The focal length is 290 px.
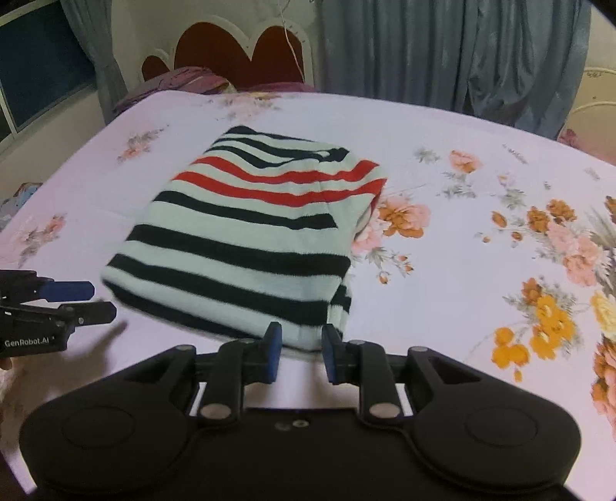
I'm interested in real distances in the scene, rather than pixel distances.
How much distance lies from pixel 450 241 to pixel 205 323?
0.777ft

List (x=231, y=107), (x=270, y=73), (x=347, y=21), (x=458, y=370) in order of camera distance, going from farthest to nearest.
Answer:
(x=270, y=73), (x=347, y=21), (x=231, y=107), (x=458, y=370)

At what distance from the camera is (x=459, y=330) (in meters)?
0.20

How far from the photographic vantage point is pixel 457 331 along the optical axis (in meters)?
0.20

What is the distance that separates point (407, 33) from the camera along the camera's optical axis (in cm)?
102.8

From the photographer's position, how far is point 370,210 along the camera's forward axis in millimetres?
282

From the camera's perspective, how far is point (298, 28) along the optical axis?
4.013 ft

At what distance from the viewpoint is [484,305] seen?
208mm

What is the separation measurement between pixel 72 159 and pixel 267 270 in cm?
65.6

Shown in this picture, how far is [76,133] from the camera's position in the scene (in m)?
1.40

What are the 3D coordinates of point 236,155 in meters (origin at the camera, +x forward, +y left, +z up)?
(0.318, 0.080, 0.127)

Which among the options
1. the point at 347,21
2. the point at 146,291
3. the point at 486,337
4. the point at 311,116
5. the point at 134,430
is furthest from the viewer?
the point at 347,21

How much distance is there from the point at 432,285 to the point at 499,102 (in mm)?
1415

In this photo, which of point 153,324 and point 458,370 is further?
point 153,324

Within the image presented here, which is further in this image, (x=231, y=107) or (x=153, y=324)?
(x=231, y=107)

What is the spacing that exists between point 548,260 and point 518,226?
0.06 meters

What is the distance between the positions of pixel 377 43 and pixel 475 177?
4.297ft

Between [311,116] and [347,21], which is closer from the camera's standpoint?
[311,116]

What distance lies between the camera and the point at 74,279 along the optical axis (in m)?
0.27

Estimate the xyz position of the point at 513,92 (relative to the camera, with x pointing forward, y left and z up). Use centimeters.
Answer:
(93.1, -101.7, 82.9)

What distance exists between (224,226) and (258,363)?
0.566 feet

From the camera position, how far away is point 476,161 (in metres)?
0.35

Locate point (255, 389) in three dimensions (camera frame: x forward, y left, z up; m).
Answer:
(0.186, 0.034, -0.089)
